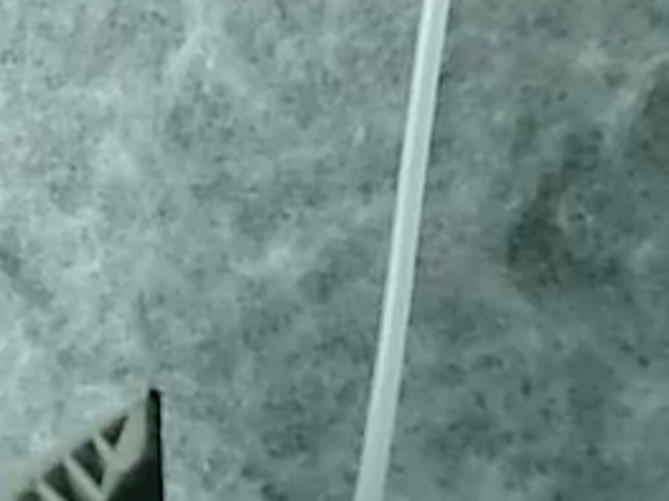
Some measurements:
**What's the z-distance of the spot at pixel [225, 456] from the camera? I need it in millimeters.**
I'd estimate 134 mm.

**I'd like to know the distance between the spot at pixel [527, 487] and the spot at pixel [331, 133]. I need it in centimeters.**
4.6 cm

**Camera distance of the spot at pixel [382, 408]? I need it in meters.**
About 0.132 m from the camera.

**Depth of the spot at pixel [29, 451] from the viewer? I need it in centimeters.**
The spot at pixel [29, 451] sits about 13.7 cm away.

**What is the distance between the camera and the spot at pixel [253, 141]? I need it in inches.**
5.3 in or so.

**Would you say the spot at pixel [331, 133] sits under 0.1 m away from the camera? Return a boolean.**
False

